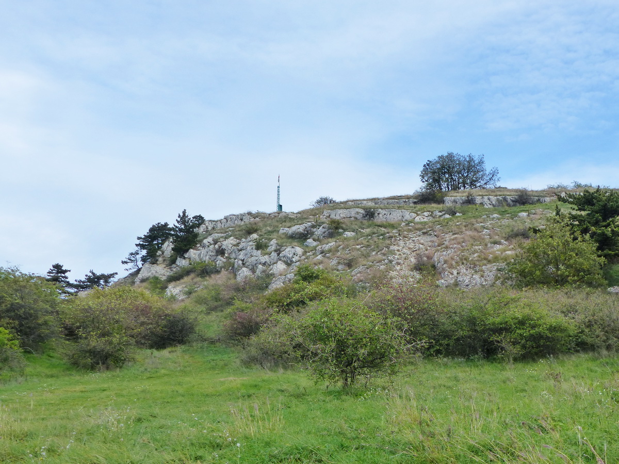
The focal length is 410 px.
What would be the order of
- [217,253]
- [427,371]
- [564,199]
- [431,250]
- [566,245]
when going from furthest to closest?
1. [217,253]
2. [431,250]
3. [564,199]
4. [566,245]
5. [427,371]

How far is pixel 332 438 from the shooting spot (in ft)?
19.6

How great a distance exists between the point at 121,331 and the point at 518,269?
22.9 m

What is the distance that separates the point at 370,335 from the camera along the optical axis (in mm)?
10578

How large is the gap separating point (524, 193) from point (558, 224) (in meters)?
36.9

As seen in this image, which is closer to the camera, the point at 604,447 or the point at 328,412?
the point at 604,447

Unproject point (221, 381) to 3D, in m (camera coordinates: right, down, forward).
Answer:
(-3.17, 5.40, 14.67)

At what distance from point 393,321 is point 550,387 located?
452 cm

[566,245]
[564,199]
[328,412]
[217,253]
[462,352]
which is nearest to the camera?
[328,412]

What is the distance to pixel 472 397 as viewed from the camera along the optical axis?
824 cm

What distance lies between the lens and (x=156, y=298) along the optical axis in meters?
28.7

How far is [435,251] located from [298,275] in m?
13.2

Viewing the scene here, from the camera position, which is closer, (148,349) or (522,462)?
(522,462)

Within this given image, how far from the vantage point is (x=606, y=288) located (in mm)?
22344

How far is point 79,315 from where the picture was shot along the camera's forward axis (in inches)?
850

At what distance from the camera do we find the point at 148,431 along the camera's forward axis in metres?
7.37

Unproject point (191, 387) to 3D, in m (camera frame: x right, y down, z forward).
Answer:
(-3.97, 5.25, 13.70)

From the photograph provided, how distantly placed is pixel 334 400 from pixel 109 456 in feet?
17.1

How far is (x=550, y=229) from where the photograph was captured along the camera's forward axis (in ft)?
82.8

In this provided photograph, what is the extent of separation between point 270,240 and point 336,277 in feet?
70.8

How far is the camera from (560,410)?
20.6ft

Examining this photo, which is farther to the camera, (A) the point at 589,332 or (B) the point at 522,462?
(A) the point at 589,332

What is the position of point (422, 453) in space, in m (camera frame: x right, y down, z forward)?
(1.35, 2.63, 4.84)
